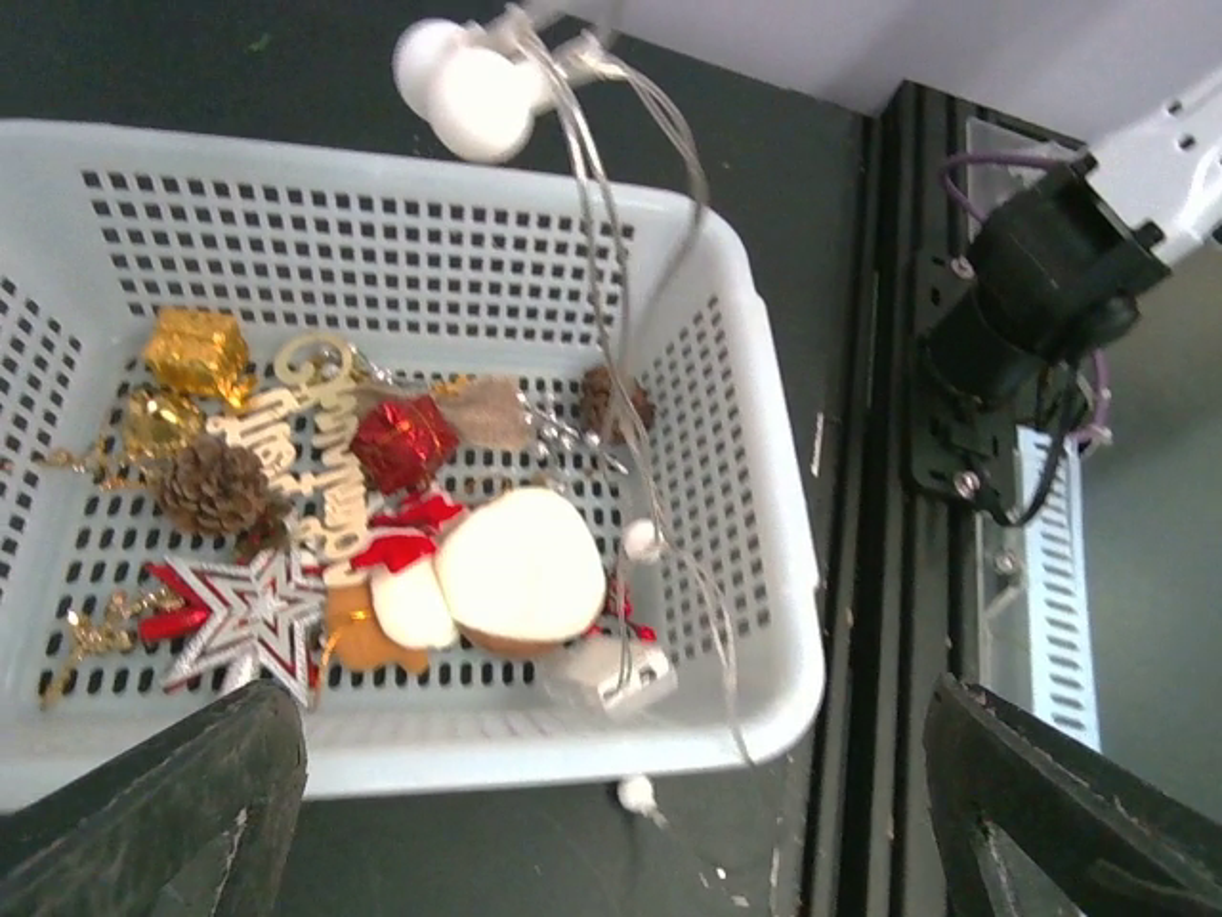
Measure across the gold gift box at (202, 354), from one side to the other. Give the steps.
Actual span ≈ 4.0 cm
Opposite edges: (192, 394), (213, 315)
Span in the image = √((213 - 192)² + (394 - 315)²) = 82 px
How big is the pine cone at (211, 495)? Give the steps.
Actual span ≈ 4.0 cm
Opposite edges: (200, 533), (227, 446)
Span in the image = √((227 - 200)² + (533 - 446)²) = 91 px
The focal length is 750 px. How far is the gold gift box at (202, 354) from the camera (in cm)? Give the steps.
Depth = focal length · actual span / span in the image = 750 · 4.0 / 82 = 36.6 cm
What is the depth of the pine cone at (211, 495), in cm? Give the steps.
Depth = focal length · actual span / span in the image = 750 · 4.0 / 91 = 33.0 cm
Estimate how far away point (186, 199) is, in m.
0.334
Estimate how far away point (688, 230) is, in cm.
37.0
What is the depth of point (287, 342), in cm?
38.6
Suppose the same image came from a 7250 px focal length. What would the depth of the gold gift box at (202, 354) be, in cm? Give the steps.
Depth = focal length · actual span / span in the image = 7250 · 4.0 / 82 = 353.7 cm
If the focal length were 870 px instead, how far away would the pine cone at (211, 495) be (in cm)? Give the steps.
Depth = focal length · actual span / span in the image = 870 · 4.0 / 91 = 38.2 cm
